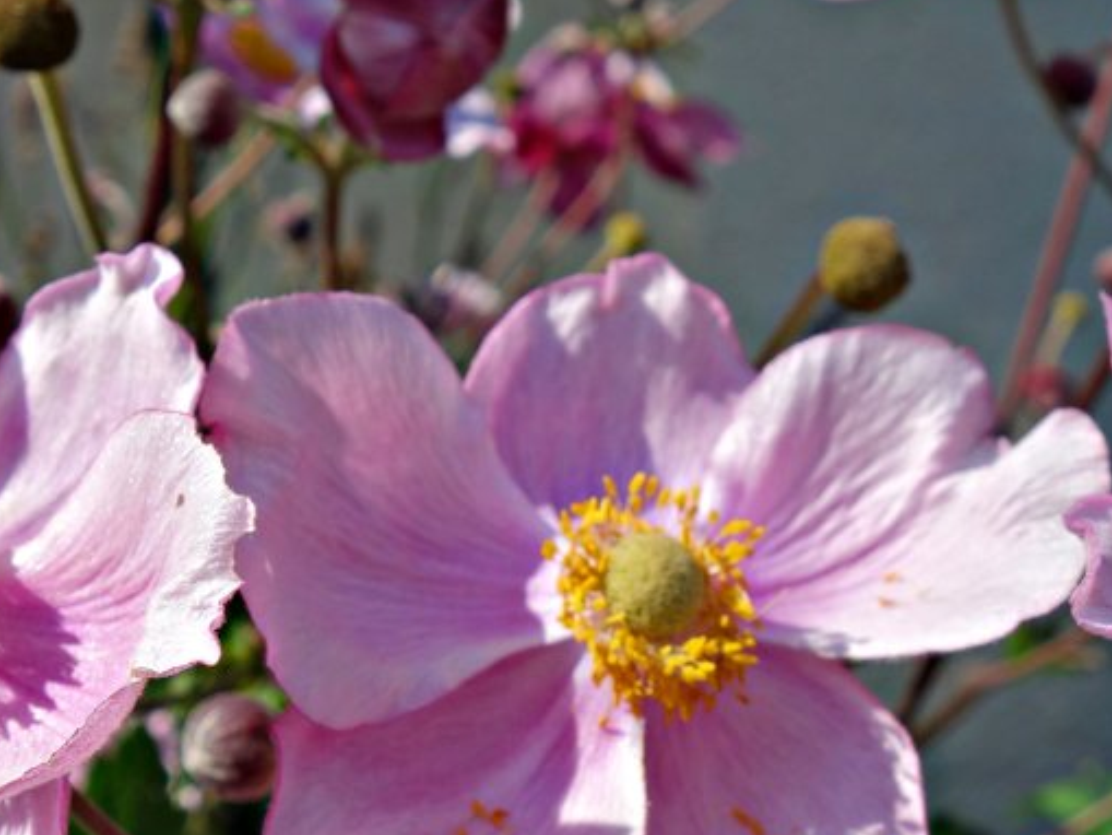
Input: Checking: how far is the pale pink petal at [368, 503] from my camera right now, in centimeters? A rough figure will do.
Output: About 16 centimeters.
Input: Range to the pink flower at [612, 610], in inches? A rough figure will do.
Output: I'd estimate 6 inches.
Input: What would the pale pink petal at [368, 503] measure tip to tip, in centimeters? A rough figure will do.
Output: I'd guess 3 centimeters.
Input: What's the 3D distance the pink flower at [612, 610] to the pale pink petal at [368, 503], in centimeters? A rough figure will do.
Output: About 2 centimeters apart.
